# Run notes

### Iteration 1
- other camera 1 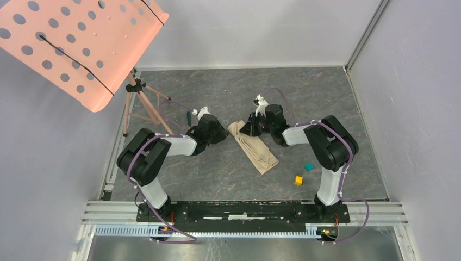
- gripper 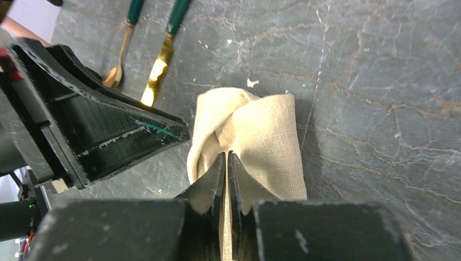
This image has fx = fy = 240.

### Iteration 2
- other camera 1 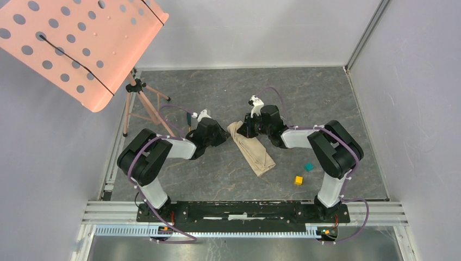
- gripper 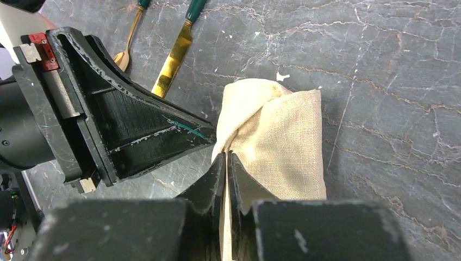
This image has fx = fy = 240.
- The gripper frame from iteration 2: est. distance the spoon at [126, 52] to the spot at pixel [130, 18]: 0.044 metres
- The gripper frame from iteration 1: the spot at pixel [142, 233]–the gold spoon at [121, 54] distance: 0.321 metres
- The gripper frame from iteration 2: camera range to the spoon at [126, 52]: 0.287 metres
